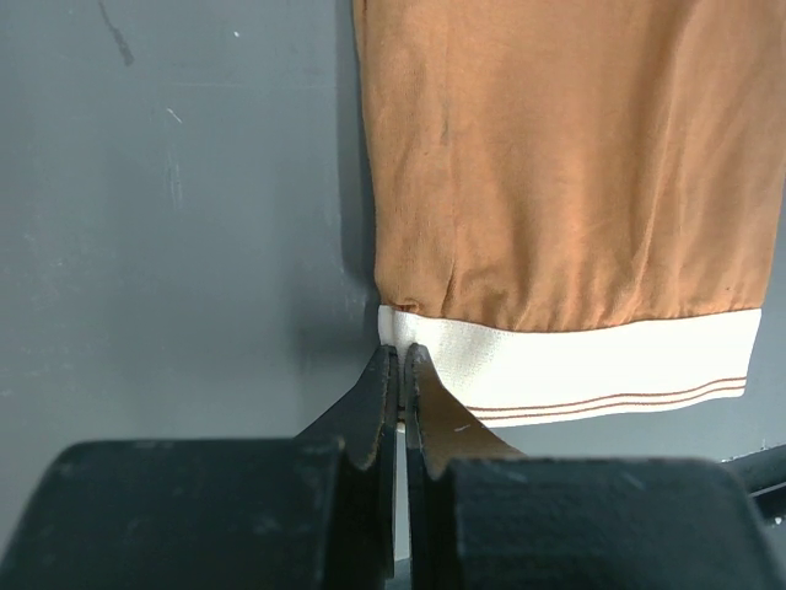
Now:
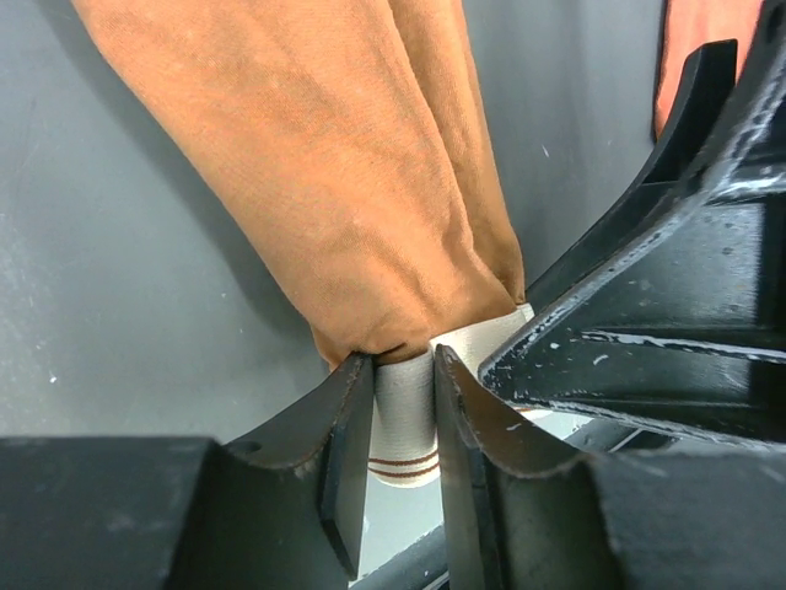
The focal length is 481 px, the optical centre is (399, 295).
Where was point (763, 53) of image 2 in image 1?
moved
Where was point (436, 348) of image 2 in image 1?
moved
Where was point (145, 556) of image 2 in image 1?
on the gripper
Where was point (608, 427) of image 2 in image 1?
[782, 462]
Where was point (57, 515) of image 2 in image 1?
on the gripper
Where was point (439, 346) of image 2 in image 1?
moved
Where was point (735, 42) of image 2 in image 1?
out of view
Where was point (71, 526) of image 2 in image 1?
on the gripper
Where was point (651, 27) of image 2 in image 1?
out of view
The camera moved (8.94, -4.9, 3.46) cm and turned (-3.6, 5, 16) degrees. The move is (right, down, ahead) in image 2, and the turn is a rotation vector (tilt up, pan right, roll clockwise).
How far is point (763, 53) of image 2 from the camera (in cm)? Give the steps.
Same point in image 1: it moved, so can't triangulate
Depth by eye ≈ 9.9 cm
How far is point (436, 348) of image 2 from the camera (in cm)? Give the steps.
Same point in image 1: it moved, so can't triangulate
Depth by eye ≈ 14.1 cm
